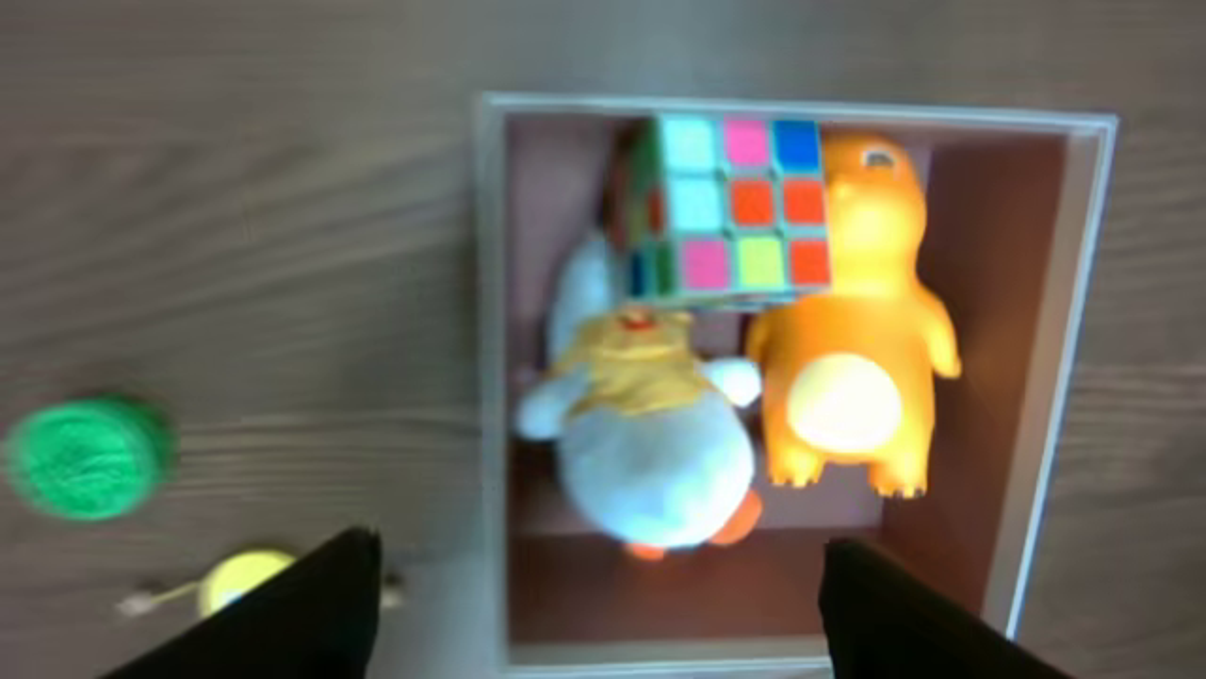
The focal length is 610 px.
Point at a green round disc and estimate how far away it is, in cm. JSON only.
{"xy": [89, 444], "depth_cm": 25.2}
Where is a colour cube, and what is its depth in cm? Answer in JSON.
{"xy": [718, 187], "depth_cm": 19.5}
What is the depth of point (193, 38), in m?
0.243
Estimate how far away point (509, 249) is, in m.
0.270
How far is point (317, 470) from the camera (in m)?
0.288
